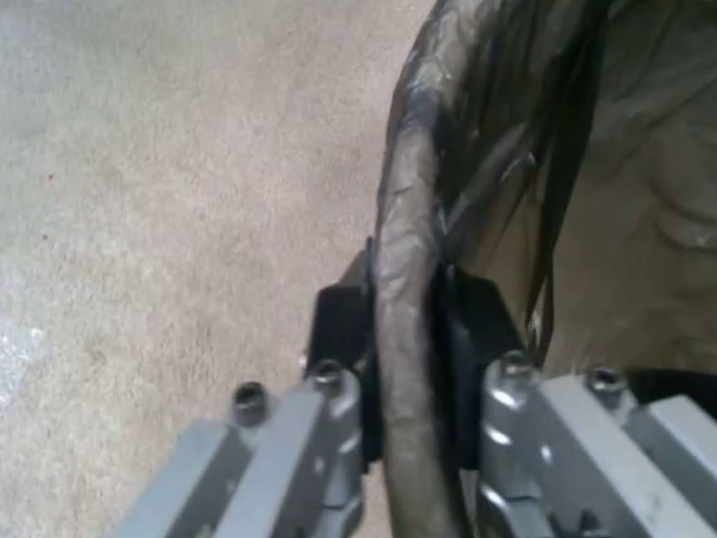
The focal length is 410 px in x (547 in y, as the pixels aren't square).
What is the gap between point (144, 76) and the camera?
17.33 inches

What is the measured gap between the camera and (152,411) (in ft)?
1.09

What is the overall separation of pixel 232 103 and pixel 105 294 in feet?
0.61

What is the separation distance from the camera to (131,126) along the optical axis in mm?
420

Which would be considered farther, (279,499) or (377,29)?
(377,29)

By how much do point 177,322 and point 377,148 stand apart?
0.742 ft

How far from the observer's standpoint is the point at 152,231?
0.38 meters

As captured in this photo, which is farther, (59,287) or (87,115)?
(87,115)

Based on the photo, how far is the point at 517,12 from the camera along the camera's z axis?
5.70 inches

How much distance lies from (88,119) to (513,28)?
0.43m

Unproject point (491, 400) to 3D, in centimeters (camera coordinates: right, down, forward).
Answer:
(2.9, 2.2, 9.1)

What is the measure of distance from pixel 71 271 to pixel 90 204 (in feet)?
0.17

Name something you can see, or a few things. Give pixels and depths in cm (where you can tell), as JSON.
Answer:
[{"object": "trash bin", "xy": [404, 212], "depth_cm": 11.6}, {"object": "dark crinkled liner", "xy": [634, 128]}]

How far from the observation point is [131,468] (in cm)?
31.8

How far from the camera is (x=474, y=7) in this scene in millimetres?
135

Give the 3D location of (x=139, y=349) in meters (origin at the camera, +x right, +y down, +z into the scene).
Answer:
(-0.184, 0.051, 0.349)

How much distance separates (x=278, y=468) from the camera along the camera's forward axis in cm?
7.3

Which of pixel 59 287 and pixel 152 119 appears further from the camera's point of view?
pixel 152 119
